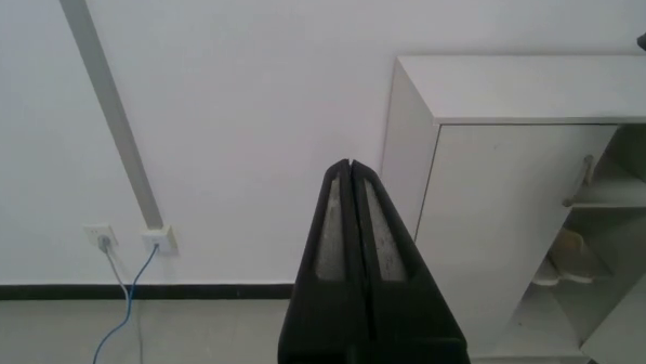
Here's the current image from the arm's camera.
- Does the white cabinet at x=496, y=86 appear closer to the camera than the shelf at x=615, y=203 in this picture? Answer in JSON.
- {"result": true}
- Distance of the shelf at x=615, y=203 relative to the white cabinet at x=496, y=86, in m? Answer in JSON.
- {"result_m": 0.325}
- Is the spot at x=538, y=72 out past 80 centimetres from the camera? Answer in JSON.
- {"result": false}
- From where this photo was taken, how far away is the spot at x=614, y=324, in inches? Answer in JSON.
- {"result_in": 27.9}
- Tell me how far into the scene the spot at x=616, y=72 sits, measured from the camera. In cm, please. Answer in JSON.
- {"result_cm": 55.7}
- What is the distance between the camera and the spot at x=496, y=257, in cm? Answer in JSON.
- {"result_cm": 57.0}
